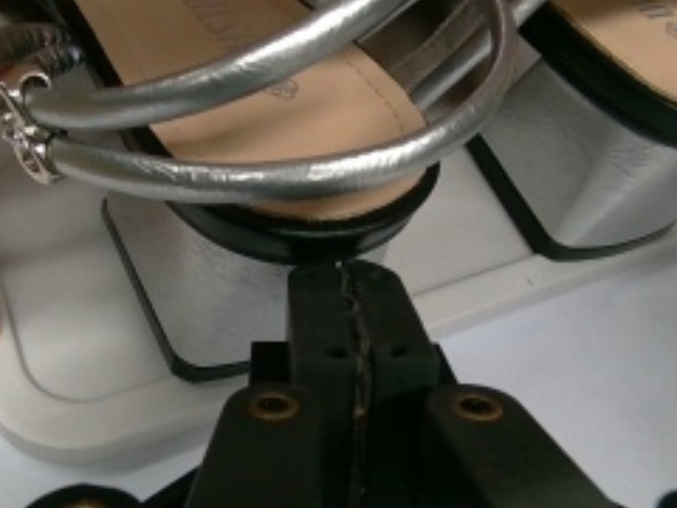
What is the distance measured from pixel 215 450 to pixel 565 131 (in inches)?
5.20

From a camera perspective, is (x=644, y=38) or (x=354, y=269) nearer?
(x=354, y=269)

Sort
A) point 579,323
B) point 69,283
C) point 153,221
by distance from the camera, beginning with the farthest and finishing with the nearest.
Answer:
point 579,323 > point 69,283 > point 153,221

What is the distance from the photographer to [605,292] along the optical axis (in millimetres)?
192

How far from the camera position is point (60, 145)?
0.08 meters

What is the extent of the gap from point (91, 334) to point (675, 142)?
0.14 meters

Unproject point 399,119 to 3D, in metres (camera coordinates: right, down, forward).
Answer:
(0.009, -0.021, 0.098)

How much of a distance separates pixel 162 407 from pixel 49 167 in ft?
0.20

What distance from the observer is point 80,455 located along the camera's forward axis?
0.381 ft

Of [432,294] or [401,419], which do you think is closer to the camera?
[401,419]

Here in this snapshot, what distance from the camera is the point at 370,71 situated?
104 mm

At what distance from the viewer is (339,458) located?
0.07 meters

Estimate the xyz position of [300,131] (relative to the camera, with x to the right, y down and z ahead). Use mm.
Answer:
(-6, -18, 93)

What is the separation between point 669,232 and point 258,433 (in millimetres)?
178

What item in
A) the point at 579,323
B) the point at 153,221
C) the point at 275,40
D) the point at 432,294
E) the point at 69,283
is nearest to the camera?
the point at 275,40

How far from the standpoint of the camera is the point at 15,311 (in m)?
0.12

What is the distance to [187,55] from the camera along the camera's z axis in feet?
0.32

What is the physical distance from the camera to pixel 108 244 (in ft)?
0.46

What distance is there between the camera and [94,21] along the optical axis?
101mm

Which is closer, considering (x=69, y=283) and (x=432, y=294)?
(x=69, y=283)

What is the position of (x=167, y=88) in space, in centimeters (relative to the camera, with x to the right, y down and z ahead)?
(-2.1, -2.0, 7.4)

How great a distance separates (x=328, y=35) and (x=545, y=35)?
9.8cm

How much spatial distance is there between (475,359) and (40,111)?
4.91 inches
